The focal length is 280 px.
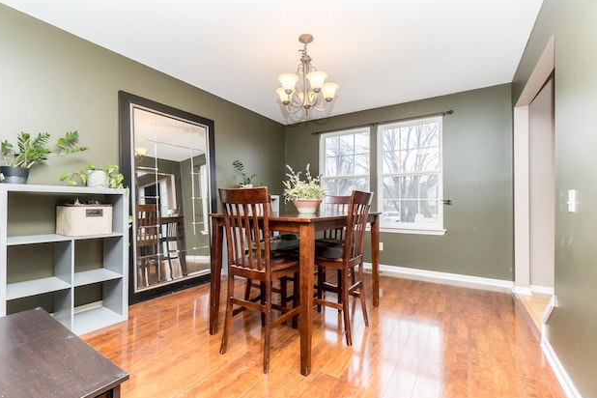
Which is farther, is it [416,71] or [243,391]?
[416,71]

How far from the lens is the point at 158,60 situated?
291 cm

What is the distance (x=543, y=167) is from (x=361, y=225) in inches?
90.7

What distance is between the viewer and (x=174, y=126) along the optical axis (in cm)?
326

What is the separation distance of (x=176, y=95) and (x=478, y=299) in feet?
13.1

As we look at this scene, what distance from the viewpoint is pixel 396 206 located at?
13.6 ft

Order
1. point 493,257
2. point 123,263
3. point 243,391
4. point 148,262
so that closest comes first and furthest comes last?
point 243,391
point 123,263
point 148,262
point 493,257

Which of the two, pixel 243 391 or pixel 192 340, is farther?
pixel 192 340

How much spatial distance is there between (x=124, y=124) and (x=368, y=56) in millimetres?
2529

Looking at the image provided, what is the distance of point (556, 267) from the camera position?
1.80m

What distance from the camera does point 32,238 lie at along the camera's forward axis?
6.74 feet

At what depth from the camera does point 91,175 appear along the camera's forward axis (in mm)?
2339

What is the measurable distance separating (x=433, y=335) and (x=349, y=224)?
1116 mm

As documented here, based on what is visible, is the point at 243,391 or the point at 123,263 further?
the point at 123,263

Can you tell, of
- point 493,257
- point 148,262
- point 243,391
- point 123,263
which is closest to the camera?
point 243,391

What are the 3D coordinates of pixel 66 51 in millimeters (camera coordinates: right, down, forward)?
(-2010, -1273, 2425)

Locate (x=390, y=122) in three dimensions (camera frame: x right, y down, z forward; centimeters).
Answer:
(135, -112, 416)

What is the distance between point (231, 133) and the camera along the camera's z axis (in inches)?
160

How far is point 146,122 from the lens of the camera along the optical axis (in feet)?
9.78

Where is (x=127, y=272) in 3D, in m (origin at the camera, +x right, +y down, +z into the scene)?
(-1.49, 0.64, 2.43)

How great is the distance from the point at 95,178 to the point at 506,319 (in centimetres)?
370

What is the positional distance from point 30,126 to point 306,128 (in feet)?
11.9

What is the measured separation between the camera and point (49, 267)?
2.30 m
